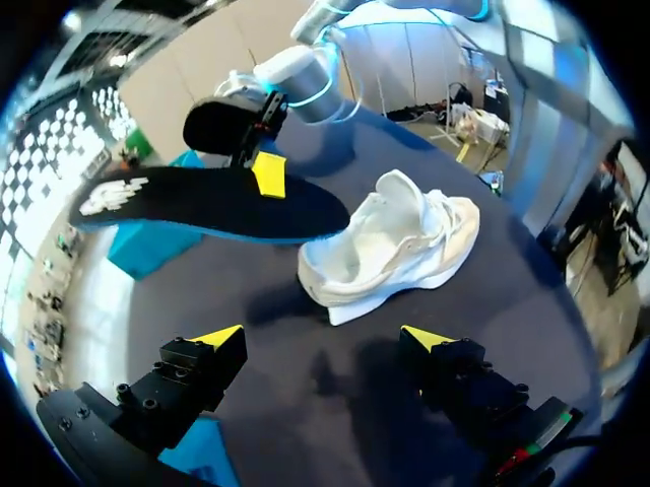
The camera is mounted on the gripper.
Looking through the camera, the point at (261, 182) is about 16.5 cm away.
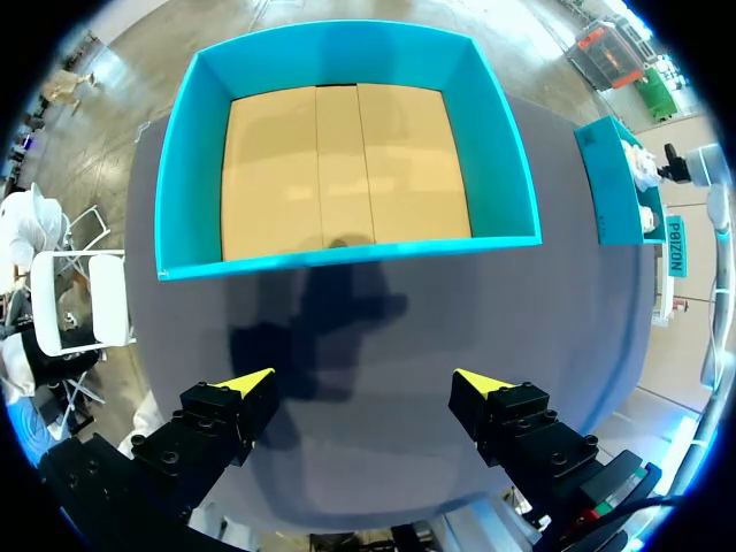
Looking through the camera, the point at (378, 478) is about 34.7 cm away.
